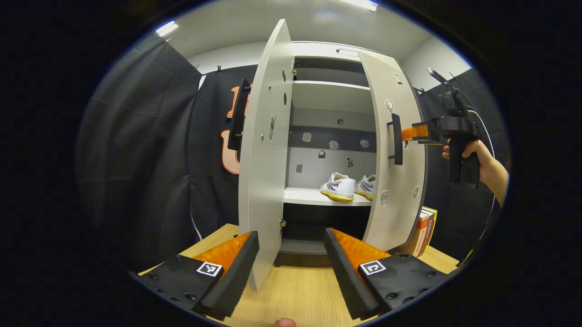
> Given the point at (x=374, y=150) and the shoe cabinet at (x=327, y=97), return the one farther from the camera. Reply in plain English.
The farther one is the point at (x=374, y=150).
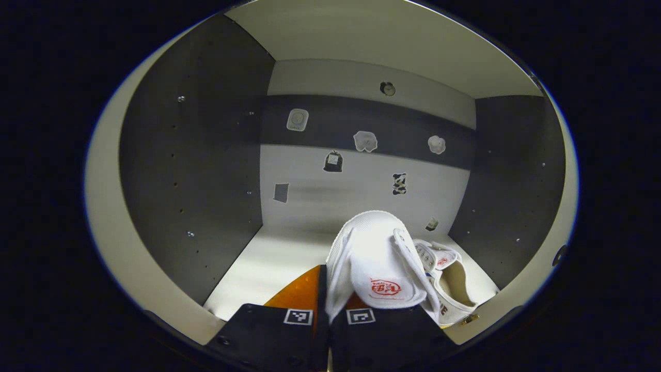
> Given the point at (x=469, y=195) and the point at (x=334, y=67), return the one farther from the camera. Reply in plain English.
The farther one is the point at (x=469, y=195).
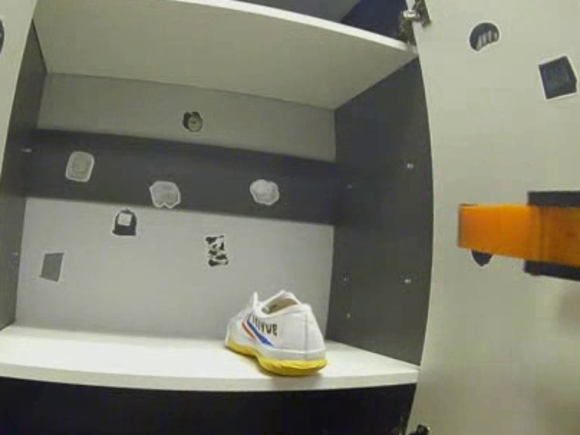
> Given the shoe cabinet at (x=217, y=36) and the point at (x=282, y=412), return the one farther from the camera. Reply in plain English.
The farther one is the point at (x=282, y=412).
